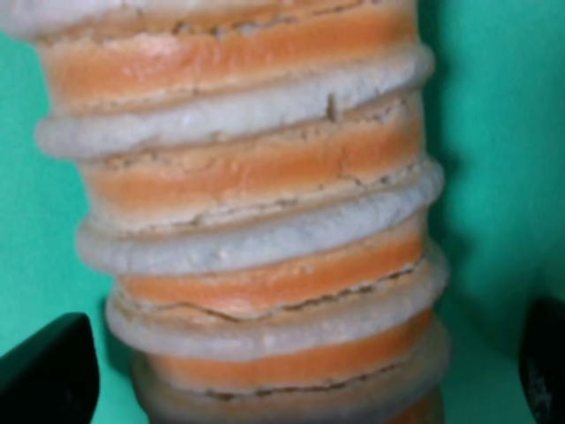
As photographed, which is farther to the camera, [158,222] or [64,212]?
[64,212]

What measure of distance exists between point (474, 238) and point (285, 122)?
6.3 centimetres

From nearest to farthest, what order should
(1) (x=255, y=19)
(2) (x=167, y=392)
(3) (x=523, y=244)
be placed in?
1. (1) (x=255, y=19)
2. (2) (x=167, y=392)
3. (3) (x=523, y=244)

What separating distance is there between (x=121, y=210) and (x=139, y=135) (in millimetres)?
14

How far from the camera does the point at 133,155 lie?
0.244ft

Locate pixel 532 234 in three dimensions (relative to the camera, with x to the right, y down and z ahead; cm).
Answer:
(5.3, 0.5, 11.4)

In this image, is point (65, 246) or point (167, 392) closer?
point (167, 392)

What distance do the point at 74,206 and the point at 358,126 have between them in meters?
0.075

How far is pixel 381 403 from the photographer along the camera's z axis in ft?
0.286

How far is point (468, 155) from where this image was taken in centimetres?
10.9

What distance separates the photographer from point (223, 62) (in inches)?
2.74

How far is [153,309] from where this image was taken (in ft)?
0.282

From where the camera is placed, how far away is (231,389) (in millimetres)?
86

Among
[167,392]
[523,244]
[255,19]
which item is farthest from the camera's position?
[523,244]

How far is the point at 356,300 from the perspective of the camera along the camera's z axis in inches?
3.28

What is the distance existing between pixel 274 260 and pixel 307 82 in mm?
25

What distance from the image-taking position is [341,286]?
0.082m

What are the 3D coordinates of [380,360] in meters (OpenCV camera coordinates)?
(0.016, 0.025, 0.087)

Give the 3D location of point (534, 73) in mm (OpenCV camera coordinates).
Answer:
(48, -26, 103)

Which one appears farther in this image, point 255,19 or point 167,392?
point 167,392

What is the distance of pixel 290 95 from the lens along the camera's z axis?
7.0 cm

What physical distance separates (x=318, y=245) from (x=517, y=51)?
0.192 feet
